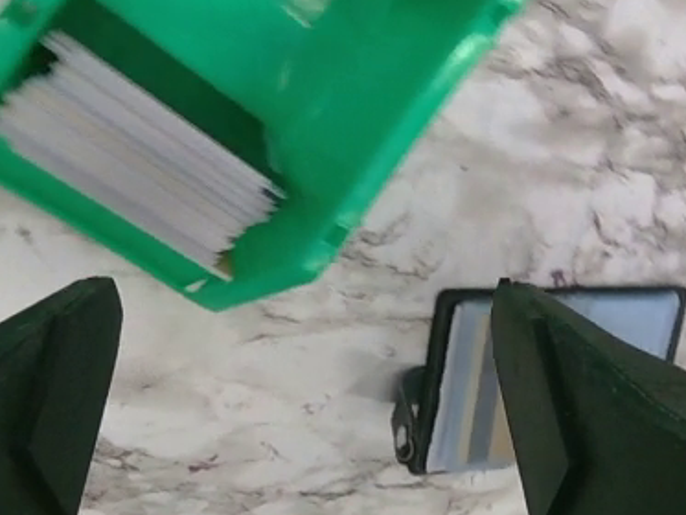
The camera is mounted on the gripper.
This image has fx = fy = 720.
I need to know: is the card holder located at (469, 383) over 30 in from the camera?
no

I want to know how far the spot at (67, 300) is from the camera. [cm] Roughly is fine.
13 cm

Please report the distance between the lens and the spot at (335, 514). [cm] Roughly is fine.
38 cm

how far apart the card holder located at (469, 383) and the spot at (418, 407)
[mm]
29 mm

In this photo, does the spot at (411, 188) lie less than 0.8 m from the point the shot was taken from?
yes

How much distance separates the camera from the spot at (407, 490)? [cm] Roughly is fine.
39 cm

